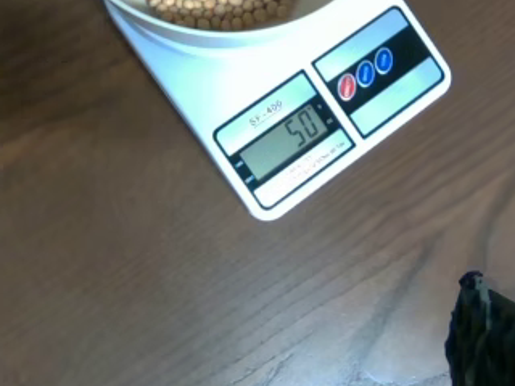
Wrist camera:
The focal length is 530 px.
The gap from the gripper tips to the scale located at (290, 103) is around 22 cm.
